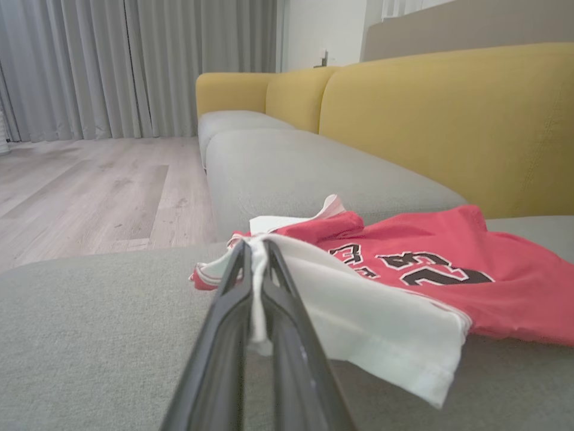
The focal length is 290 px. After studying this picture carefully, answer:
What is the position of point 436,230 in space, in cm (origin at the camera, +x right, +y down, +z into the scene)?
(20.2, 2.1, 41.7)

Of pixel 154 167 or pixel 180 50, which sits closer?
pixel 154 167

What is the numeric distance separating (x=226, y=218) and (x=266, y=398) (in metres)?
0.519

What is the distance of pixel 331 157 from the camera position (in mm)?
922

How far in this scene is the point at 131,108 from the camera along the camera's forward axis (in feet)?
10.114

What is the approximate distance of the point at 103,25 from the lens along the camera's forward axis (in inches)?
107.75

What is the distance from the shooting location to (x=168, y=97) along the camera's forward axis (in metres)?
3.173

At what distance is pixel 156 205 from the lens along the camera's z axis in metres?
1.427

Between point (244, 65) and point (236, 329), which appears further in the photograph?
point (244, 65)

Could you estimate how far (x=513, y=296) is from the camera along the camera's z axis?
27.0 cm

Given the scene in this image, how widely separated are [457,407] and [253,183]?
57.4 centimetres

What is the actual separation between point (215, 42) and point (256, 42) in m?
0.450

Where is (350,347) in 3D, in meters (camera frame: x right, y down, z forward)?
(0.026, 0.055, 0.121)

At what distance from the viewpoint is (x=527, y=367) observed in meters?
0.215

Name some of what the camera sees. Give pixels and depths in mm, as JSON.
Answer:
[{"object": "white cloth", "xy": [352, 311], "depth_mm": 120}]

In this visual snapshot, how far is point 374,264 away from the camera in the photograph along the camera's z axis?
1.065 ft

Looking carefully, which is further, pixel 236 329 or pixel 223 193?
pixel 223 193

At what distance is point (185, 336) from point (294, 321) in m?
0.188
